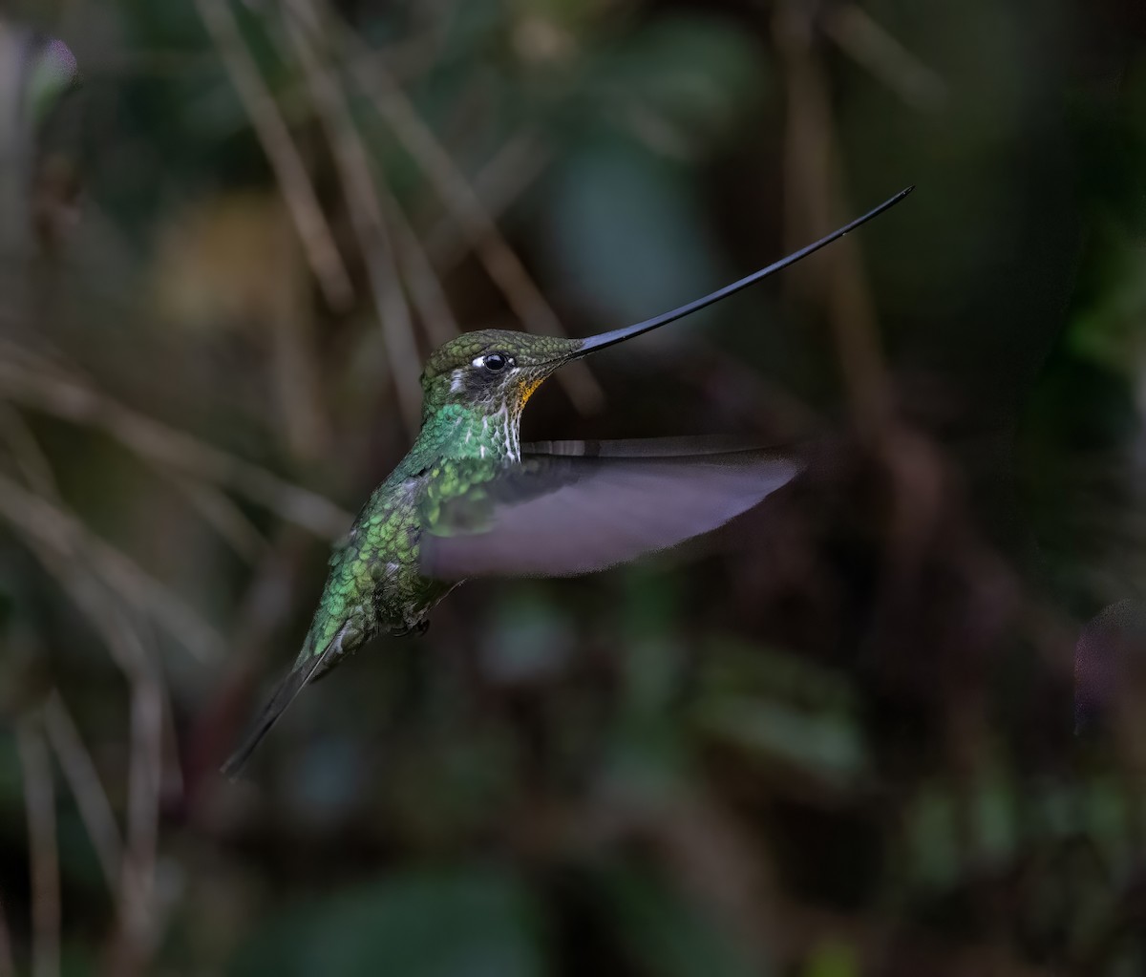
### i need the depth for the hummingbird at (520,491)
Maybe 45.3 cm.

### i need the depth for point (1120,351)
Maybe 62.1 cm.

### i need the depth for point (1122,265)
Maybe 62.4 cm.

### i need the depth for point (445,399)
Maybe 49.9 cm.

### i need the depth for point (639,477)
Maybe 41.8 cm.

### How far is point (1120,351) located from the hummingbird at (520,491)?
25.4 cm

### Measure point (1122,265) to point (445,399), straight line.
Roughly 24.6 cm in a straight line.

